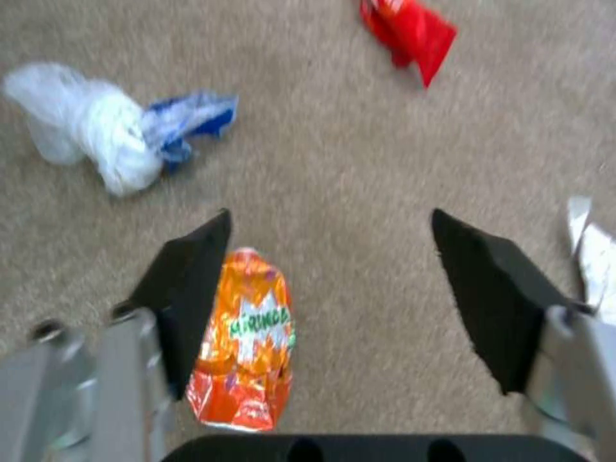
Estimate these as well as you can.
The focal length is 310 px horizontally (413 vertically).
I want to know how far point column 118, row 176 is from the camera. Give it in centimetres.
27 cm.
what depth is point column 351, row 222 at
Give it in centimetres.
31 cm.
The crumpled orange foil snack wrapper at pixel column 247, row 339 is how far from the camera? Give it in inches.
8 in.
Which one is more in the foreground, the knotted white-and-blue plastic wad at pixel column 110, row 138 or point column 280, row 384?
Point column 280, row 384.
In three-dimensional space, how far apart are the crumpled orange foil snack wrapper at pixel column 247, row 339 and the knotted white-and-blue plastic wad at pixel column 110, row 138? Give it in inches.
7 in.
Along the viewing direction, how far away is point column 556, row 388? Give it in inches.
3 in.
